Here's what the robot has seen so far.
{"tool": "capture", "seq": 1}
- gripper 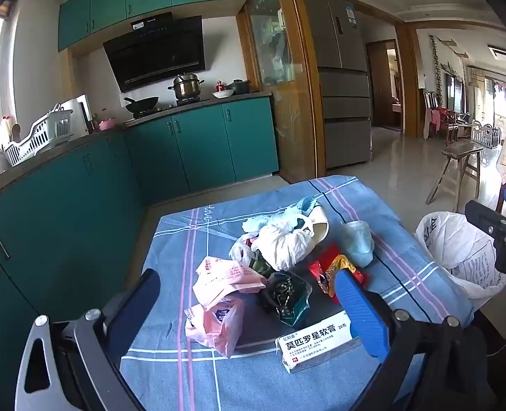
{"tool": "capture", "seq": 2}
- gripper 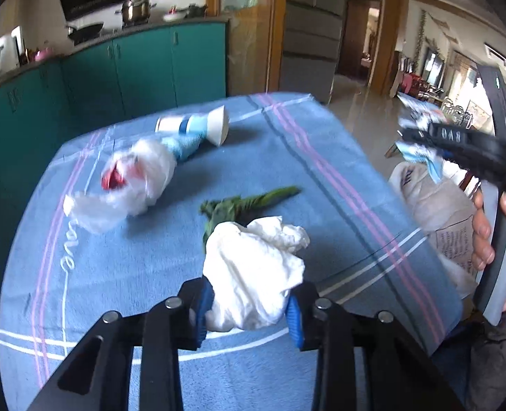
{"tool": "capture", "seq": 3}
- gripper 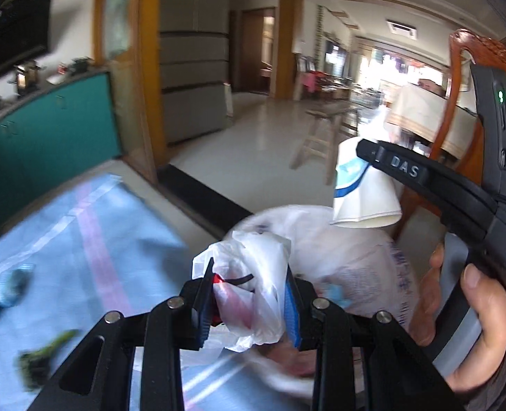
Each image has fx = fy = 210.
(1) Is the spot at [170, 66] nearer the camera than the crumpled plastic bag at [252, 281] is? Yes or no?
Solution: no
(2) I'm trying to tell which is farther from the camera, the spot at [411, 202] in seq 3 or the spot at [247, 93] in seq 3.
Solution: It would be the spot at [247, 93] in seq 3.
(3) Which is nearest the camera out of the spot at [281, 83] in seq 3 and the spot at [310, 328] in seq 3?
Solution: The spot at [310, 328] in seq 3, it seems.
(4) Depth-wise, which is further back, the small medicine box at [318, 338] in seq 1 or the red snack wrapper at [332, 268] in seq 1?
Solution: The red snack wrapper, I'd say.
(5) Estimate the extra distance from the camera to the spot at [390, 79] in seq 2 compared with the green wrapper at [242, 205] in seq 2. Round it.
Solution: 106 in, approximately.
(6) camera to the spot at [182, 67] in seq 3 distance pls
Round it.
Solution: About 54 in from the camera.
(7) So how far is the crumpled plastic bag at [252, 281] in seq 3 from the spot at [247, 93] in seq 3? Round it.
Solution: I get 184 in.
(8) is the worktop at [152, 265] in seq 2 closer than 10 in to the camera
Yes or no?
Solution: yes
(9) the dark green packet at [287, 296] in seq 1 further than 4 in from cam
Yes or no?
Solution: yes
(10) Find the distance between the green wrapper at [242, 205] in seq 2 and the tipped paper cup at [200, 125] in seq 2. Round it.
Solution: Best guess: 5 in.
